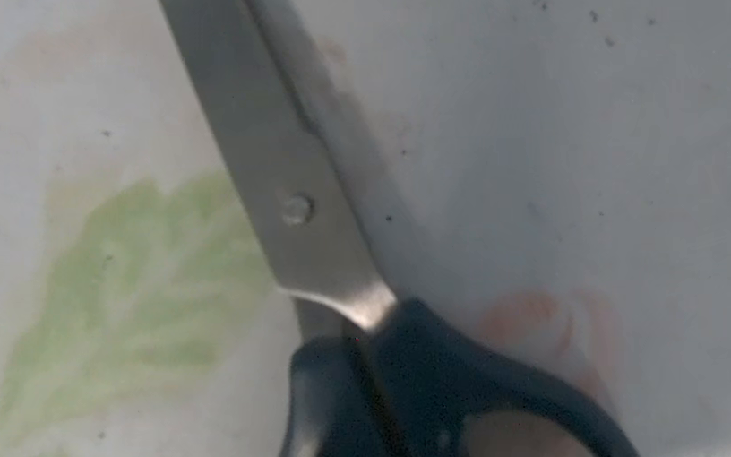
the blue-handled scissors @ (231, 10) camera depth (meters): 0.092
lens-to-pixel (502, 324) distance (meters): 0.104
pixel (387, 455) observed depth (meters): 0.098
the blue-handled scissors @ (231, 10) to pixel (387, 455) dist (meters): 0.068
